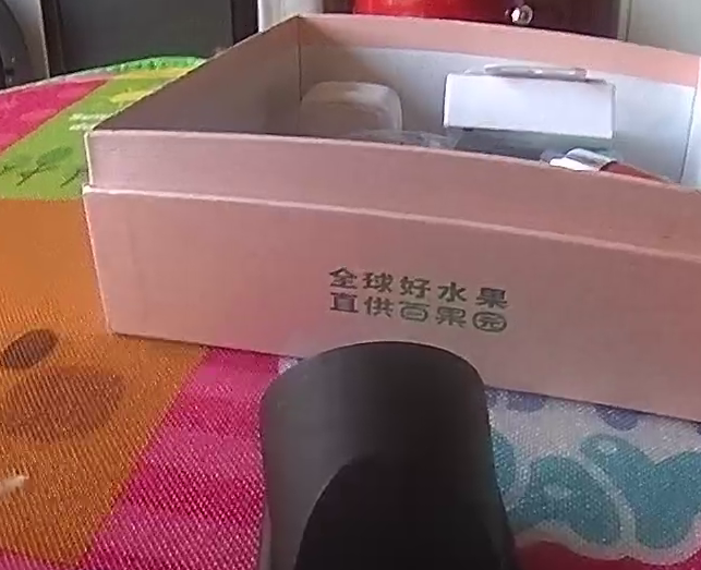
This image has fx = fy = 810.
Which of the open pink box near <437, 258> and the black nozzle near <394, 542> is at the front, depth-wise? The black nozzle.
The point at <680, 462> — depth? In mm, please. About 198 mm.
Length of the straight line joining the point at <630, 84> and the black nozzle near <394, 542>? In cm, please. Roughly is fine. About 29 cm.
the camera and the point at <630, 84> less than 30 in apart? Yes.
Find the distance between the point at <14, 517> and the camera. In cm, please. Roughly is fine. About 18 cm.
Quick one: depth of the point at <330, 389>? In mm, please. About 148 mm.
